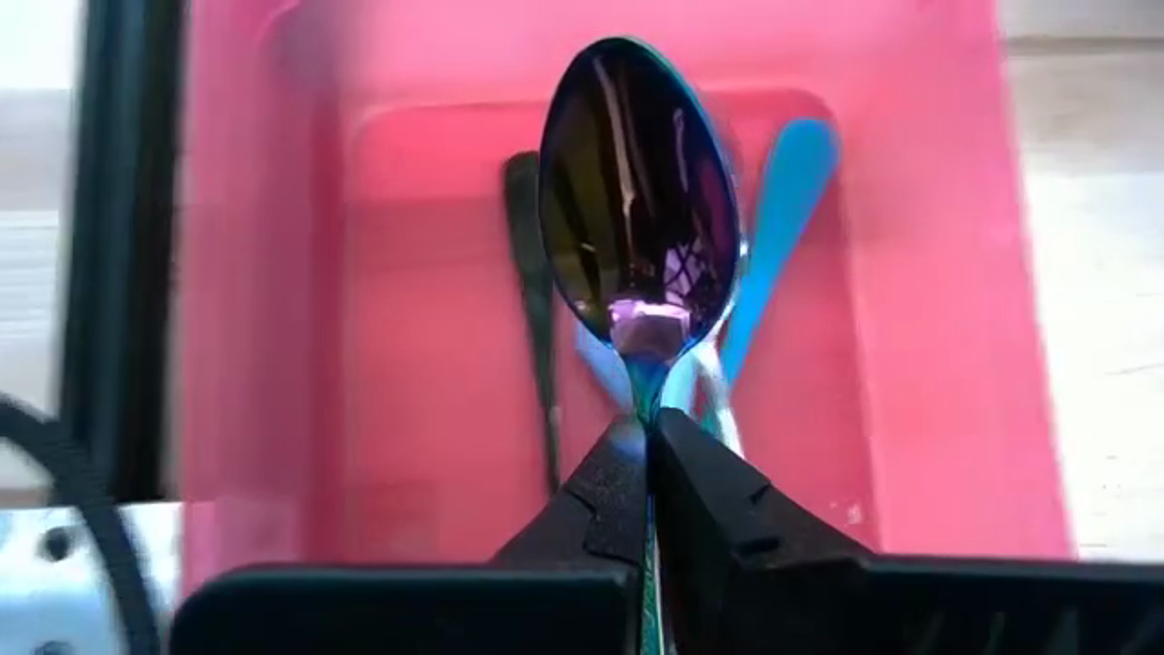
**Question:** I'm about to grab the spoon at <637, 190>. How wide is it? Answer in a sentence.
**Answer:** The real-world width of the spoon at <637, 190> is close to 3.6 centimeters.

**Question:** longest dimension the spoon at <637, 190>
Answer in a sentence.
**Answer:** Lengthwise, the spoon at <637, 190> comes in at around 5.8 centimeters.

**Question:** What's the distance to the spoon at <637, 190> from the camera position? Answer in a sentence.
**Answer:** The scene depth at the spoon at <637, 190> is 10.6 centimeters.

